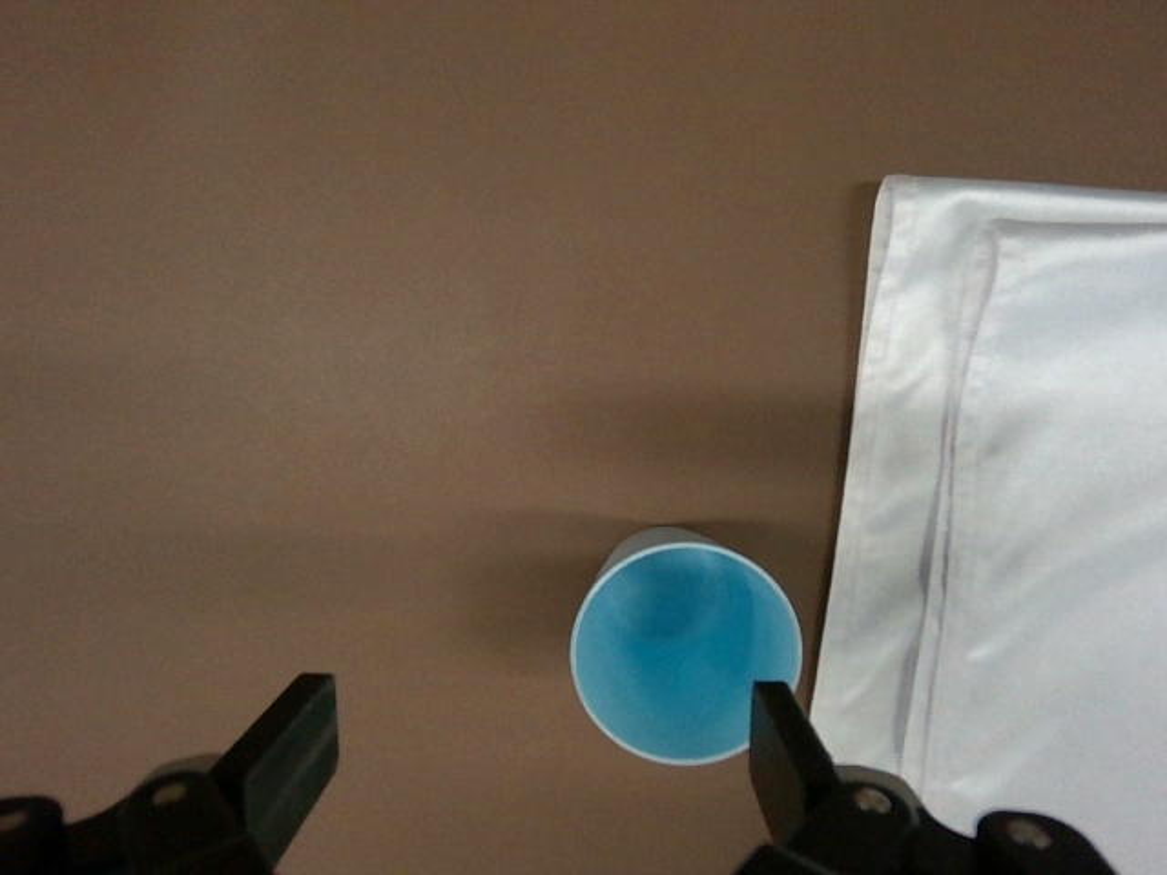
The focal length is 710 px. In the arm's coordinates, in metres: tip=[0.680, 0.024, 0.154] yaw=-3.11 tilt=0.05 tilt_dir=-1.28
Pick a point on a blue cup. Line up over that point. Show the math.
Blue cup: pixel (682, 620)
Going straight down, the gripper lands at: (571, 571)
Error right in the picture ≈ 0.049 m
Error up in the picture ≈ -0.023 m
Picture right, in the arm's axes = (cos(yaw), sin(yaw)) = (cos(-3.11), sin(-3.11)) = (-1.000, -0.032)
Picture up, in the arm's axes = (-sin(yaw), cos(yaw)) = (0.032, -1.000)
Move = error right * picture right + error up * picture up = 0.049 * (-1.000, -0.032) + (-0.023) * (0.032, -1.000) = (-0.050, 0.021) m
New position = tip + move = (0.680, 0.024) + (-0.050, 0.021) = (0.630, 0.045) m
Length of the move = sqrt((-0.050)^2 + 0.021^2) = 0.054 m
Lined up before the move (within 0.02 m)? 0.054 >= 0.02, so no
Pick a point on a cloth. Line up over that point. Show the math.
Cloth: pixel (994, 657)
Going straight down, the gripper lands at: (571, 571)
Error right in the picture ≈ 0.188 m
Error up in the picture ≈ -0.041 m
Picture right, in the arm's axes = (cos(yaw), sin(yaw)) = (cos(-3.11), sin(-3.11)) = (-1.000, -0.032)
Picture up, in the arm's axes = (-sin(yaw), cos(yaw)) = (0.032, -1.000)
Move = error right * picture right + error up * picture up = 0.188 * (-1.000, -0.032) + (-0.041) * (0.032, -1.000) = (-0.189, 0.035) m
New position = tip + move = (0.680, 0.024) + (-0.189, 0.035) = (0.491, 0.059) m
Length of the move = sqrt((-0.189)^2 + 0.035^2) = 0.192 m
Lined up before the move (within 0.02 m)? 0.192 >= 0.02, so no
